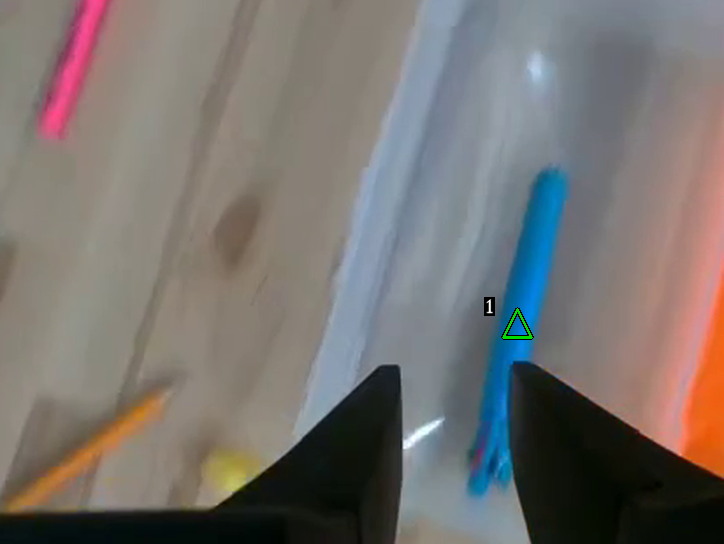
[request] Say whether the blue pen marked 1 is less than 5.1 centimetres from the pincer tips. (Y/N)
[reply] N
